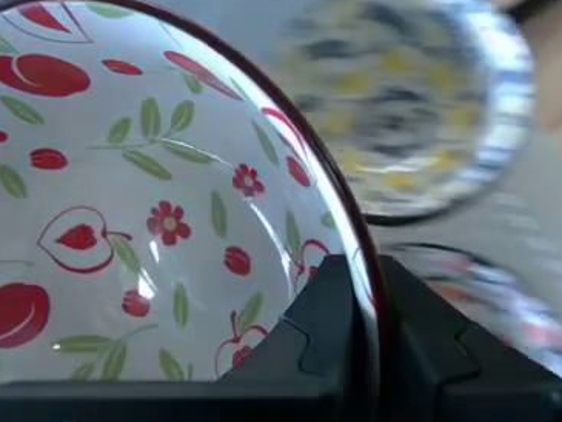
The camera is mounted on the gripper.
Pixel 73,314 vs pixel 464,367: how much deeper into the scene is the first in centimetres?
10.1 centimetres
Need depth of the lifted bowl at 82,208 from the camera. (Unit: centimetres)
15.9 centimetres
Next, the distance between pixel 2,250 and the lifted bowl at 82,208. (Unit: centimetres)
2.7 centimetres
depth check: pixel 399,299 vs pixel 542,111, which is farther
pixel 542,111
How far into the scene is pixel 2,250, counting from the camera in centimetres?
15.9 centimetres
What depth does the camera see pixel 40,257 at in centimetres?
16.1 centimetres
